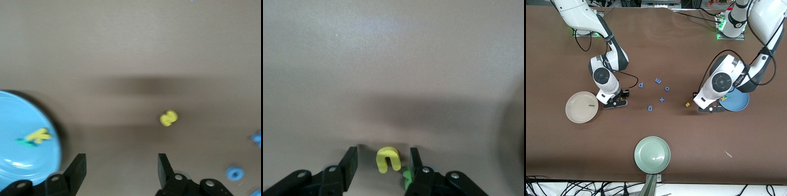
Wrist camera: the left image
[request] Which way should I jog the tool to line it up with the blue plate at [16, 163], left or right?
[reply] Left for the blue plate at [16, 163].
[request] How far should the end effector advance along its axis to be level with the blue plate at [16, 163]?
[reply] About 12.6 centimeters.
